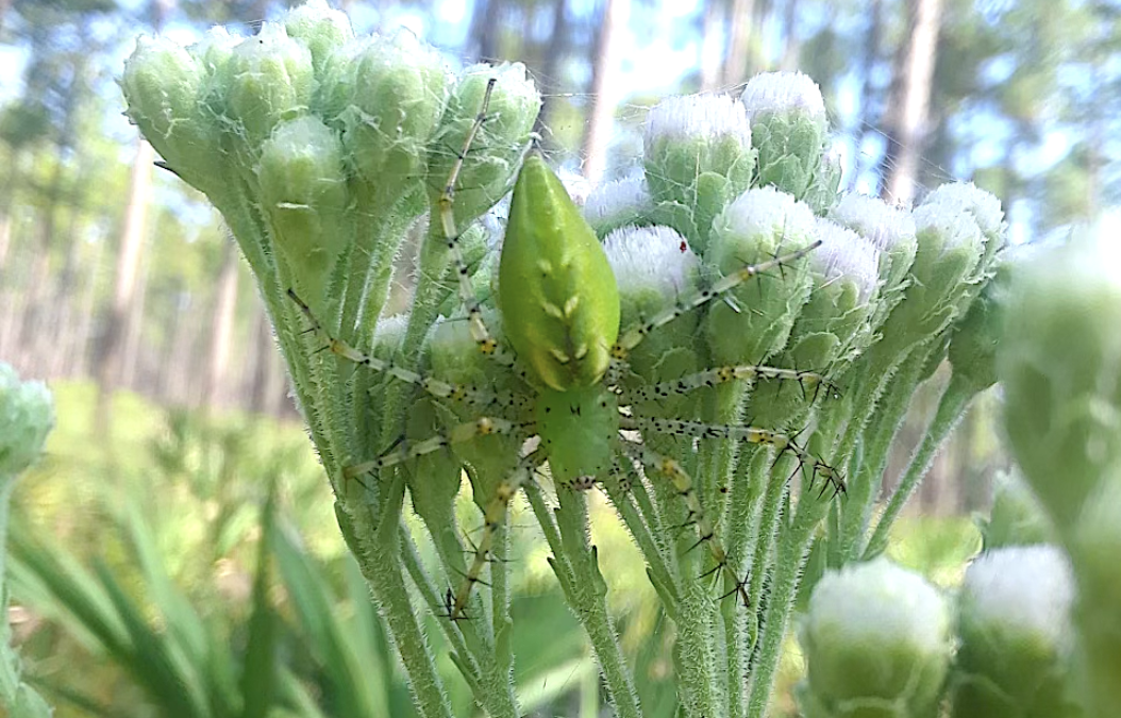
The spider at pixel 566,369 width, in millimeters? Roughly 33 millimeters.
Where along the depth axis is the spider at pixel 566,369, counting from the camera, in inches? 3 inches, roughly.
